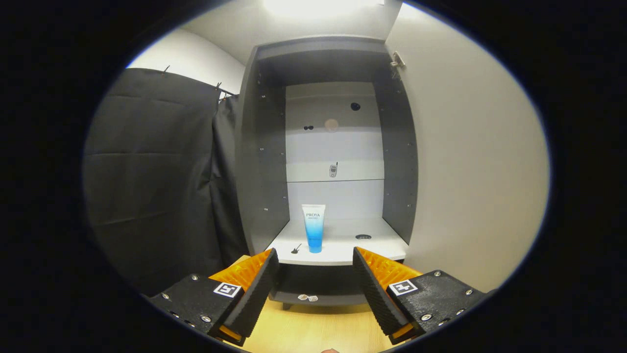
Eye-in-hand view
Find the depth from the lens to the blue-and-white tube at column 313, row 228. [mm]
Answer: Roughly 322 millimetres.
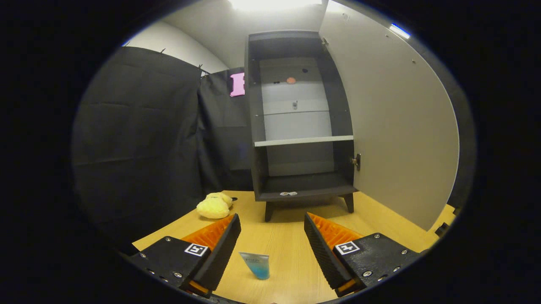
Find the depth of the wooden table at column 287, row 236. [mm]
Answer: Roughly 348 millimetres.
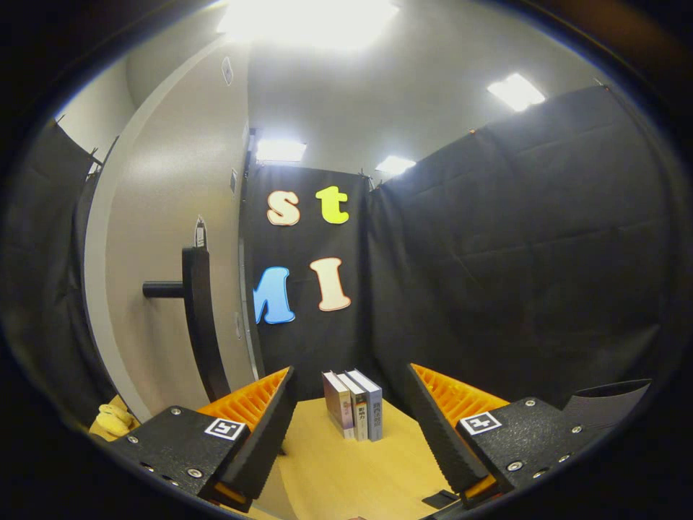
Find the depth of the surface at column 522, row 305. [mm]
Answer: Roughly 584 millimetres.
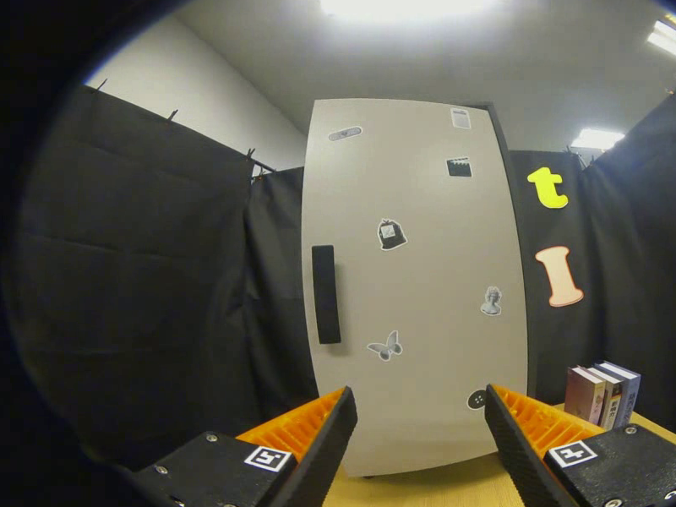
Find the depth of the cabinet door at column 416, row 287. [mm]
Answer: Roughly 379 millimetres.
